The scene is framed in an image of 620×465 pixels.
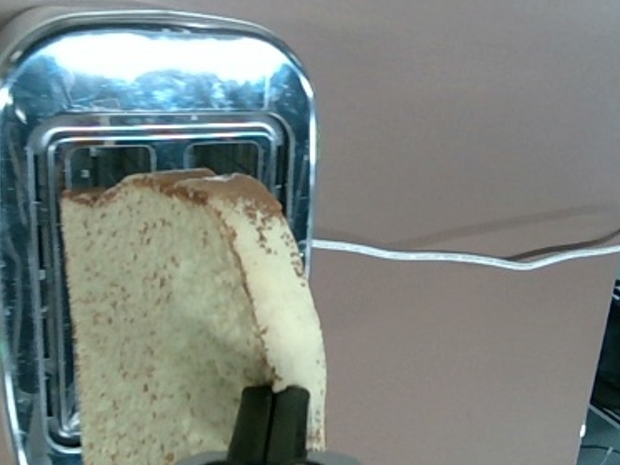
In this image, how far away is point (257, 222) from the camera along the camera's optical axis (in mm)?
168

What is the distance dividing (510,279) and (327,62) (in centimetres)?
31.9

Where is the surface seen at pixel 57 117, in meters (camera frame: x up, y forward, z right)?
(0.048, 0.264, -0.104)

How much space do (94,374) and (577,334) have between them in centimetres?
66.4

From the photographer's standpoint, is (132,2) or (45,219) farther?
(132,2)

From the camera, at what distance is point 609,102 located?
0.658 metres

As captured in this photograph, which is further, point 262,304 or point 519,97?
point 519,97

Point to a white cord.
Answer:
[480, 259]

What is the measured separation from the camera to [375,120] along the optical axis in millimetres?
544

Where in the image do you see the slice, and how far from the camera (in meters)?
[180,335], 0.183 meters

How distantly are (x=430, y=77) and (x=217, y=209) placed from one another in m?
0.426

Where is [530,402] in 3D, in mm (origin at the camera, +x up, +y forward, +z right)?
(-197, 758, 256)

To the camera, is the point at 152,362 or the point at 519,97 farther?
the point at 519,97

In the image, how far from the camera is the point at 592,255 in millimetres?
721

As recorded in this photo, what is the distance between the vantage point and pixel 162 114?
283 mm

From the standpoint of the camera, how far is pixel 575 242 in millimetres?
703

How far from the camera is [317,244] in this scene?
0.557m

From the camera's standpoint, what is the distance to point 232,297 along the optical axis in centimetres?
16.5
